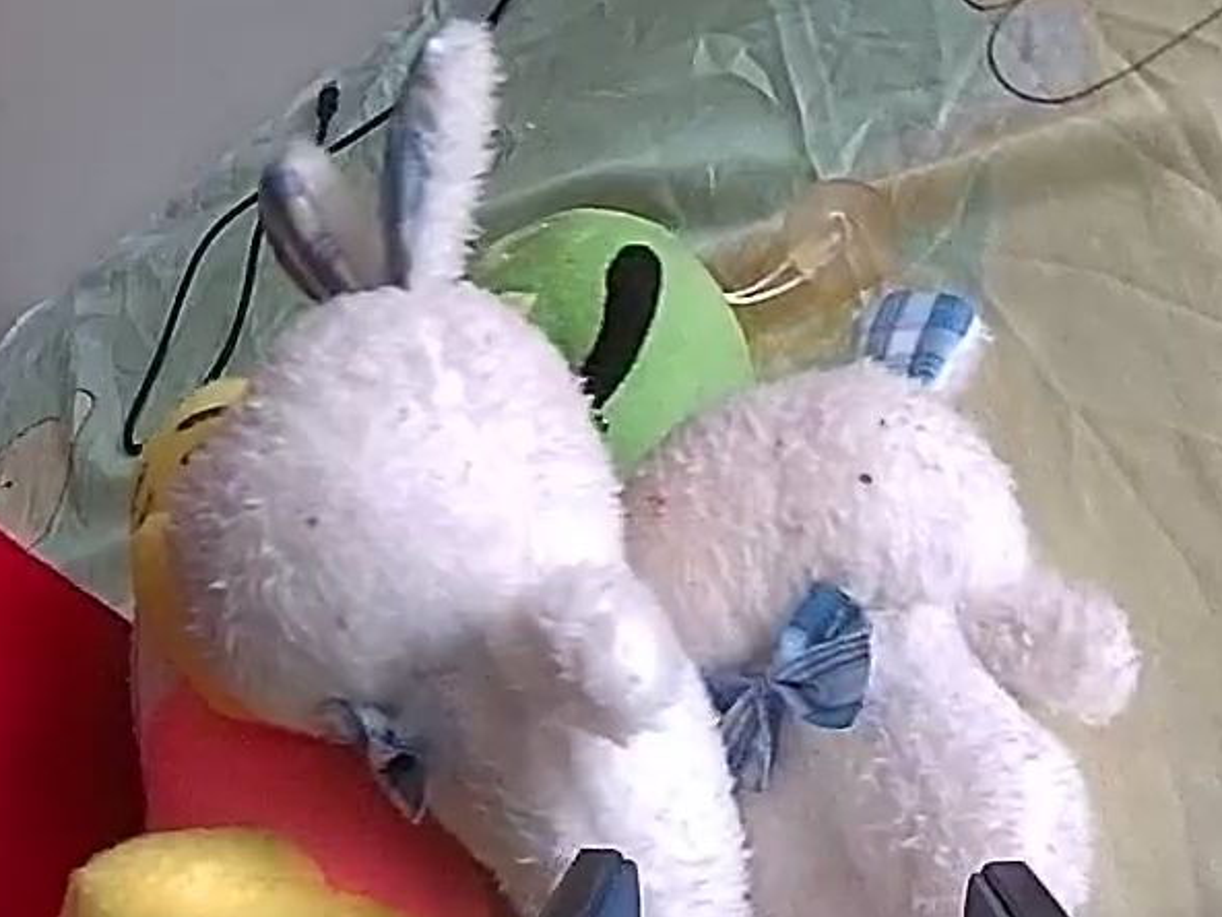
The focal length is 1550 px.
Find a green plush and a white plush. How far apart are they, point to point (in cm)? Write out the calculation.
Green plush: at (591, 275), depth ≈ 31.9 cm
White plush: at (395, 538), depth ≈ 21.6 cm
Gap in the image plane ≈ 5.5 cm
Depth gap = 31.9 − 21.6 = 10.3 cm
Distance = √(gap in the image plane² + depth gap²) = √(5.5² + 10.3²) = 11.7 cm
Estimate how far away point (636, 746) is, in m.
0.22
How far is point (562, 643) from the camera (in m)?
0.20
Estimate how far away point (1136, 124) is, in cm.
34.9
